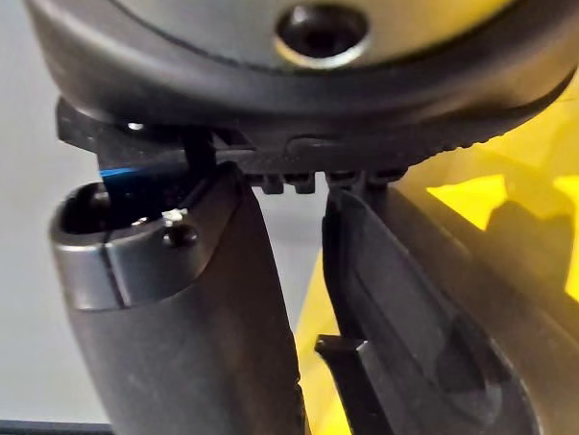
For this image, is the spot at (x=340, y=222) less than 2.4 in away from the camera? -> no
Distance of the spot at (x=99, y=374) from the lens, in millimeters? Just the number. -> 61
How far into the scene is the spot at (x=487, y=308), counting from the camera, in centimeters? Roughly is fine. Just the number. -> 6
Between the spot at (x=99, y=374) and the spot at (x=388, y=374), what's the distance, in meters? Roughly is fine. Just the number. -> 0.07
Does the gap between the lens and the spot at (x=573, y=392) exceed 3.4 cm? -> yes
